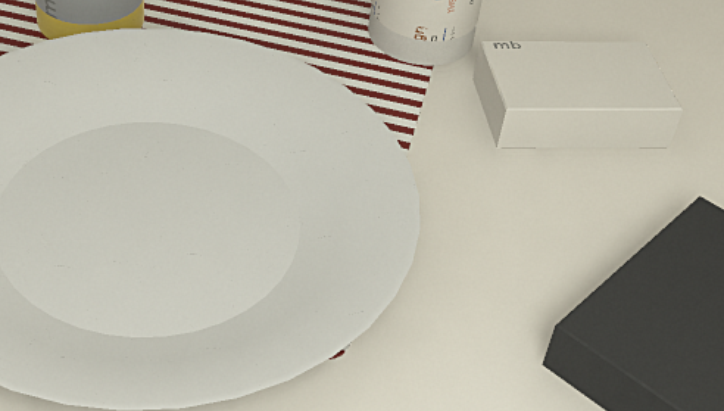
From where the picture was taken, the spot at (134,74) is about 53 cm away.
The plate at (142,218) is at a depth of 48 cm.
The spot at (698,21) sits 64 cm from the camera.
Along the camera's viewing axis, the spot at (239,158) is 51 cm out.
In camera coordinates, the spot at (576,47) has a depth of 57 cm.
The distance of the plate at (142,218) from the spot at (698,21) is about 34 cm.
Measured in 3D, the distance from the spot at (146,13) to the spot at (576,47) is 22 cm.
